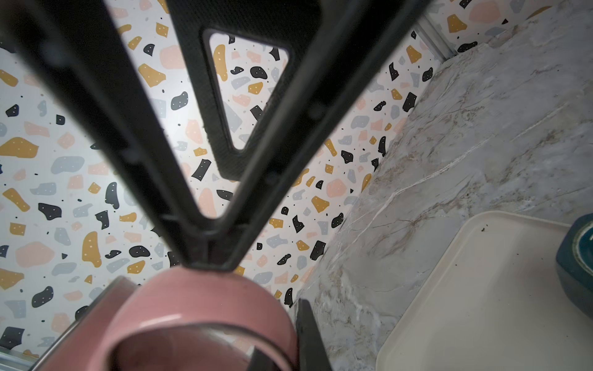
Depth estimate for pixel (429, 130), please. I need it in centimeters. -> 49.1 centimeters
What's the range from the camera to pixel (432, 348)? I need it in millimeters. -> 258 millimeters
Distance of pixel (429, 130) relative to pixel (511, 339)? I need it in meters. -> 0.410 meters
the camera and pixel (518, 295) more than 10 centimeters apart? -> yep
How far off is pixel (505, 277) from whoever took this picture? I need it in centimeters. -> 23.8 centimeters
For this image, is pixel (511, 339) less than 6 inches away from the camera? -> nope
